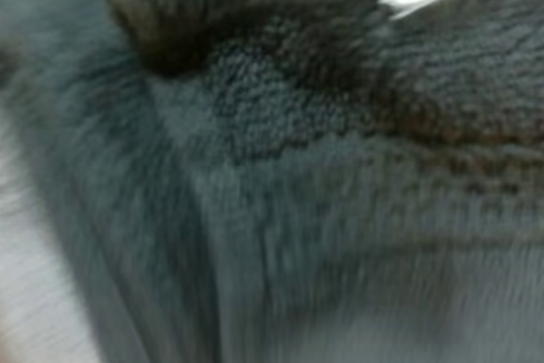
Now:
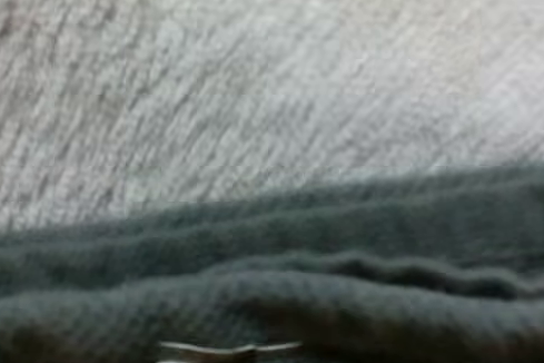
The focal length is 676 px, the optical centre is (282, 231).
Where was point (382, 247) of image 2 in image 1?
out of view
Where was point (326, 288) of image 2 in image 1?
out of view
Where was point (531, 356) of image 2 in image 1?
out of view
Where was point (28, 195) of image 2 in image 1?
out of view
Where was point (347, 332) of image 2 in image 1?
out of view
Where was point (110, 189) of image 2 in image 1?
out of view
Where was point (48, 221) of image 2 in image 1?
out of view
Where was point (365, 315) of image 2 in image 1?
out of view
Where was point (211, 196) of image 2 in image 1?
out of view
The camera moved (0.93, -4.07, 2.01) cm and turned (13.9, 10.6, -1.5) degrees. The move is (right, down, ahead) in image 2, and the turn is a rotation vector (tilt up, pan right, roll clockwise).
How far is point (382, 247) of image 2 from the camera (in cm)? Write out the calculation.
Same point in image 1: out of view, so can't triangulate
Depth by eye ≈ 10.2 cm
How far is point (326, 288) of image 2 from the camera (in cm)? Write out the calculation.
Same point in image 1: out of view, so can't triangulate
Depth by eye ≈ 10.0 cm
